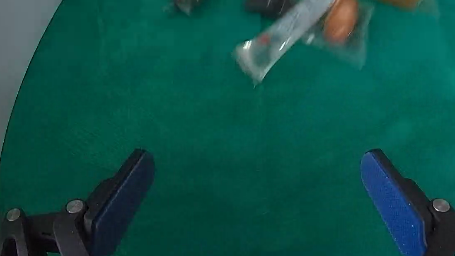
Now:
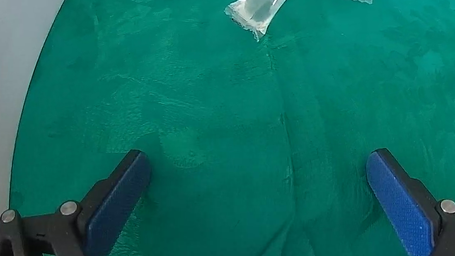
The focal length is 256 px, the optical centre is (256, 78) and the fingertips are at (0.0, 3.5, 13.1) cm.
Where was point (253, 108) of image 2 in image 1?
[241, 149]
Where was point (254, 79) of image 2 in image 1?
[246, 123]
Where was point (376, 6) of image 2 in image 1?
[366, 68]
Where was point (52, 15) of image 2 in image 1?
[54, 4]
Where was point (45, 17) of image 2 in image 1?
[48, 4]
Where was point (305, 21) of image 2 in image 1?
[300, 73]
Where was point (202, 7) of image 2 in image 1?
[207, 38]
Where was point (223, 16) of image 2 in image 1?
[226, 55]
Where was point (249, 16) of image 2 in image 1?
[251, 62]
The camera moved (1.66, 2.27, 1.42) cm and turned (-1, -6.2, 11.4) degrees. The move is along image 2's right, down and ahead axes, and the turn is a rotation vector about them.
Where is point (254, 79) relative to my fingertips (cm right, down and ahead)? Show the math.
In image 1: (246, 123)
Lens distortion: small
Without the rotation = (246, 123) rotated by (1, 6.2, -11.4) degrees = (282, 117)
Shift in y = 117 - 79 = 38 px
Pixels from centre = 117 - 78 = 39 px
Depth = (focal length * move down - pixels from centre * move ahead) / shift = (256 * 2.27 - 39 * 1.42) / 38 = (581.12 - 55.38) / 38 = 525.74 / 38 = 13.8 cm
Right of the camera = (x - centre x) * depth / focal length = (254 - 256) * 13.8 / 256 = -0.1 cm
Down from the camera = (y - centre y) * depth / focal length = (79 - 78) * 13.8 / 256 = 0.1 cm
From the fingertips = (right, down, depth) - fingertips = (-0.1, 0.1, 13.8) - (0.0, 3.5, 13.1) = (-0.1, -3.4, 0.7) cm
Between the fingers? no
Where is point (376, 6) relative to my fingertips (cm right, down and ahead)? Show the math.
In image 1: (366, 68)
Lens distortion: too large to triangulate
Depth ~ 17.1 cm
Right of the camera ~ 9.0 cm
Down from the camera ~ -5.4 cm
From the fingertips = (right, down, depth) - fingertips = (9.0, -5.4, 17.1) - (0.0, 3.5, 13.1) = (9.0, -8.9, 4.0) cm
Between the fingers? no
